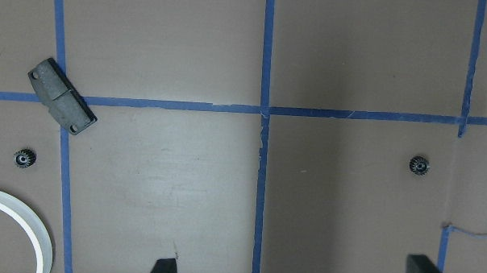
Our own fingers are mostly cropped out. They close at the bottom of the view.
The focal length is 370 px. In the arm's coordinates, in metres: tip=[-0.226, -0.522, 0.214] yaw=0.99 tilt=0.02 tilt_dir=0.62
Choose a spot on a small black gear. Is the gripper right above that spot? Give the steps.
Small black gear: at (24, 157)
Spot straight below the gripper: (268, 155)
Error right in the picture ≈ -0.261 m
Error up in the picture ≈ 0.006 m
Picture right, in the arm's axes = (cos(yaw), sin(yaw)) = (cos(0.99), sin(0.99)) = (0.549, 0.836)
Picture up, in the arm's axes = (-sin(yaw), cos(yaw)) = (-0.836, 0.549)
Move = error right · picture right + error up · picture up = -0.261 · (0.549, 0.836) + 0.006 · (-0.836, 0.549) = (-0.148, -0.215) m
New position = tip + move = (-0.226, -0.522) + (-0.148, -0.215) = (-0.374, -0.737) m
Distance to move = √((-0.148)² + (-0.215)²) = 0.261 m
Lined up (within 0.02 m)? 0.261 ≥ 0.02, so no
